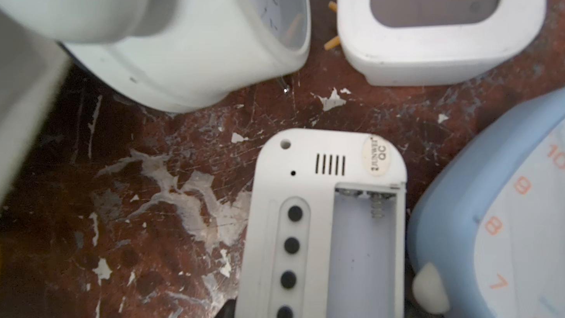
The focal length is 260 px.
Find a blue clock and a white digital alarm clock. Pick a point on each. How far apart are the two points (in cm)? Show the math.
Blue clock: pixel (555, 249), depth ≈ 8.5 cm
White digital alarm clock: pixel (325, 233), depth ≈ 8.7 cm
Gap across the image ≈ 7.4 cm
Depth gap = 8.7 − 8.5 = 0.2 cm
Distance = √(gap across the image² + depth gap²) = √(7.4² + 0.2²) = 7.4 cm
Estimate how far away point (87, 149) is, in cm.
13.9
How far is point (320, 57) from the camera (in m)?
0.13
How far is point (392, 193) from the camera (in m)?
0.09
